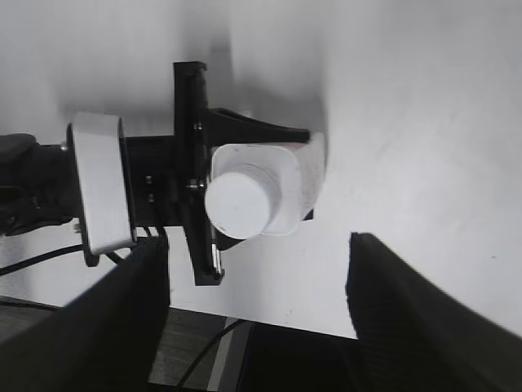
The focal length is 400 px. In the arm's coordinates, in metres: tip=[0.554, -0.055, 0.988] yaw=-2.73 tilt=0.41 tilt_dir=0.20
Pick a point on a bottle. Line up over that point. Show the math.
Bottle: pixel (294, 175)
Where the gripper would land: (361, 128)
Offset right in the picture ≈ -0.022 m
Offset up in the picture ≈ -0.009 m
Picture right, in the arm's axes = (cos(yaw), sin(yaw)) = (cos(-2.73), sin(-2.73)) = (-0.916, -0.400)
Picture up, in the arm's axes = (-sin(yaw), cos(yaw)) = (0.400, -0.916)
Move = offset right · picture right + offset up · picture up = -0.022 · (-0.916, -0.400) + (-0.009) · (0.400, -0.916) = (0.017, 0.017) m
Goal = tip + move = (0.554, -0.055) + (0.017, 0.017) = (0.571, -0.038) m
Length of the move = √(0.017² + 0.017²) = 0.024 m
Lined up before the move (within 0.02 m)? 0.024 ≥ 0.02, so no
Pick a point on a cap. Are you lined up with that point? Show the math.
Cap: pixel (238, 202)
Where the gripper would land: (361, 128)
Offset right in the picture ≈ -0.043 m
Offset up in the picture ≈ -0.017 m
Picture right, in the arm's axes = (cos(yaw), sin(yaw)) = (cos(-2.73), sin(-2.73)) = (-0.916, -0.400)
Picture up, in the arm's axes = (-sin(yaw), cos(yaw)) = (0.400, -0.916)
Move = offset right · picture right + offset up · picture up = -0.043 · (-0.916, -0.400) + (-0.017) · (0.400, -0.916) = (0.033, 0.033) m
Goal = tip + move = (0.554, -0.055) + (0.033, 0.033) = (0.587, -0.022) m
Length of the move = √(0.033² + 0.033²) = 0.047 m
Lined up (within 0.02 m)? 0.047 ≥ 0.02, so no
